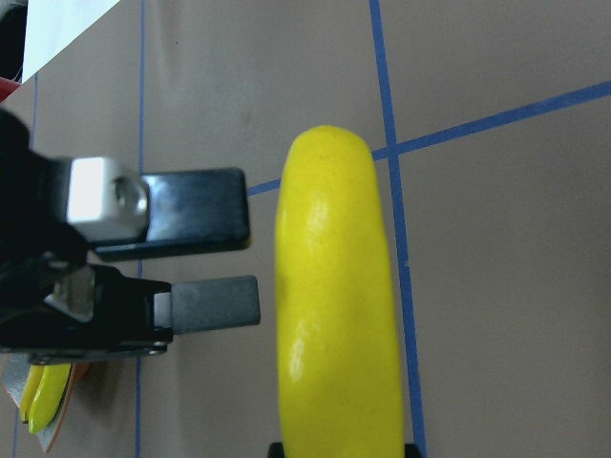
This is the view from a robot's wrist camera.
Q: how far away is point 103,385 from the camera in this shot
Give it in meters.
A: About 0.646 meters.
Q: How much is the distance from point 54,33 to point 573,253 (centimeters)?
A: Roughly 134.9 centimeters in a straight line.
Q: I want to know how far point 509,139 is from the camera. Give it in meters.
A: Estimated at 0.337 meters.
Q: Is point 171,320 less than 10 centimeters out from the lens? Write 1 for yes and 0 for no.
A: 0
